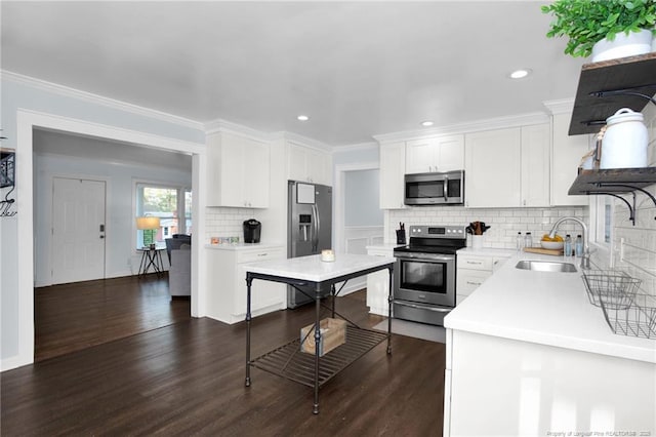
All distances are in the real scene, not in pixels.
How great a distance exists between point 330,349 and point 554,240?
245cm

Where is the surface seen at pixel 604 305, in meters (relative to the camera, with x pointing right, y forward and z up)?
(0.98, 1.22, -0.31)

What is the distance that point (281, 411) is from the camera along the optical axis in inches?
86.7

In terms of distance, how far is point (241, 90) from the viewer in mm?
3109

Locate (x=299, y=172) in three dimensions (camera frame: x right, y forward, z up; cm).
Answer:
(-40, 493, 65)

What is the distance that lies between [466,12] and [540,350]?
1.78 metres

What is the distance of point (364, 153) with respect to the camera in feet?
17.6

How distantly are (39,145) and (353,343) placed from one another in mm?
5843

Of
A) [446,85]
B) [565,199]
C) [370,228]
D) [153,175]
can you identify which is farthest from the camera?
[153,175]

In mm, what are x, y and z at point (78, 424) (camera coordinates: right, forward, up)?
(-1486, 2051, -1224)

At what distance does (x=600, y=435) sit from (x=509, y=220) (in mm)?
3509

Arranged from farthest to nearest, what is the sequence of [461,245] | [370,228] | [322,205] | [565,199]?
[370,228]
[322,205]
[461,245]
[565,199]

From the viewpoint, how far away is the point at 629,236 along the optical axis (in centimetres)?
153

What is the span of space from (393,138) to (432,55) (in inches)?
86.1

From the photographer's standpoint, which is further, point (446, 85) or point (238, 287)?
point (238, 287)

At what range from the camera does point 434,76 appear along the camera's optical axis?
2777 mm

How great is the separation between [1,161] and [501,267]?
3748 millimetres

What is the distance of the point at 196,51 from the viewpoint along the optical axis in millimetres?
2363

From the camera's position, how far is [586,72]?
3.43ft

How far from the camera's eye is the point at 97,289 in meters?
5.84

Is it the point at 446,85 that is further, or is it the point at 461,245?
the point at 461,245

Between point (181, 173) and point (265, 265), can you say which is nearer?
point (265, 265)

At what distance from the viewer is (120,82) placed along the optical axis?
2896mm
